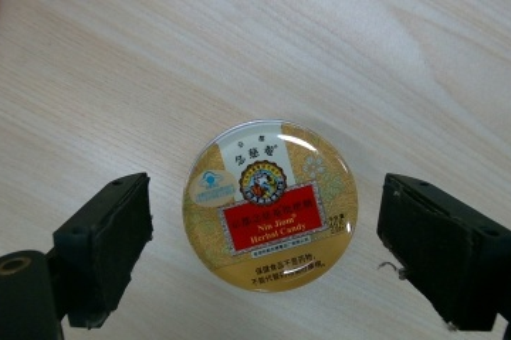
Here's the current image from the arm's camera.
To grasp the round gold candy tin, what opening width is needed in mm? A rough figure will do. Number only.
68
